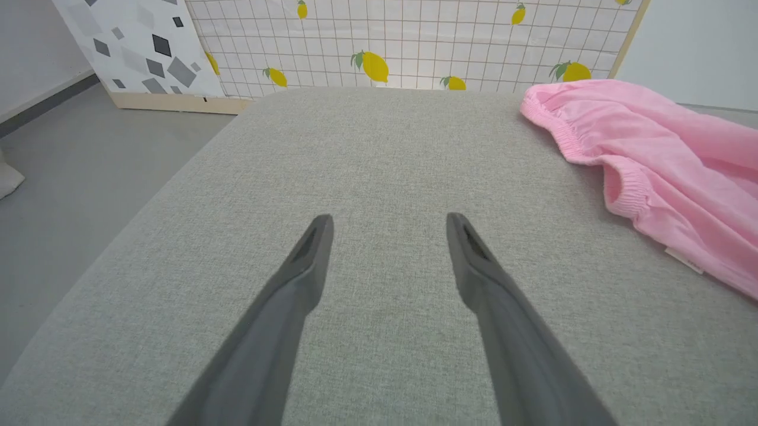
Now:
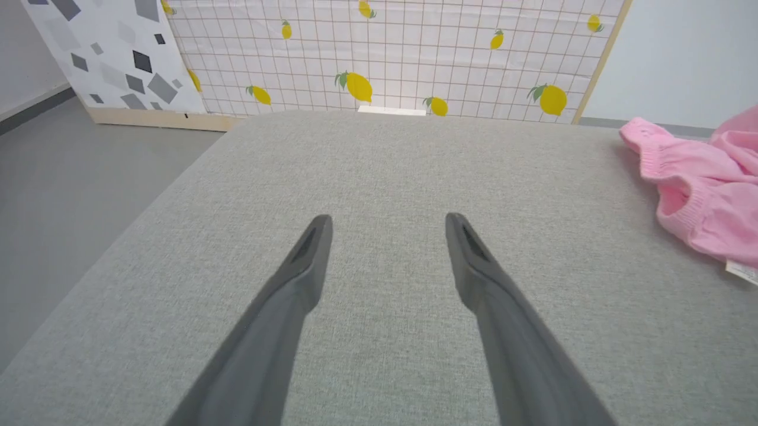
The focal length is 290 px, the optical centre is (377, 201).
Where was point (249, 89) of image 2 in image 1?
[265, 71]
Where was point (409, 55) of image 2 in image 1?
[427, 32]
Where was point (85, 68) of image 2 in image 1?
[107, 54]
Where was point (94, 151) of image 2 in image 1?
[118, 135]
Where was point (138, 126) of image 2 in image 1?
[159, 110]
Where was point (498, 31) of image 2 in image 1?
[520, 5]
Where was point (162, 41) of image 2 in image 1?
[180, 24]
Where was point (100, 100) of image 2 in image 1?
[123, 85]
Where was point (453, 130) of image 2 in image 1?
[472, 102]
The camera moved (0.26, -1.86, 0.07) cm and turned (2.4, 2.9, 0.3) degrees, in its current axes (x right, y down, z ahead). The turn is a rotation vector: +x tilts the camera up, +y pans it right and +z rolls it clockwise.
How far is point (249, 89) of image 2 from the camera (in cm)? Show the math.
In image 1: (265, 71)
Lens distortion: small
Without the rotation = (265, 71) rotated by (-2.4, -2.9, -0.3) degrees = (249, 83)
Parallax in y = 83 − 89 = -6 px, too small to triangulate
Depth ≈ 96.2 cm
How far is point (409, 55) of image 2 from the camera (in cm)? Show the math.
In image 1: (427, 32)
Lens distortion: small
Without the rotation = (427, 32) rotated by (-2.4, -2.9, -0.3) degrees = (410, 49)
Parallax in y = 49 − 55 = -6 px, too small to triangulate
Depth ≈ 82.5 cm
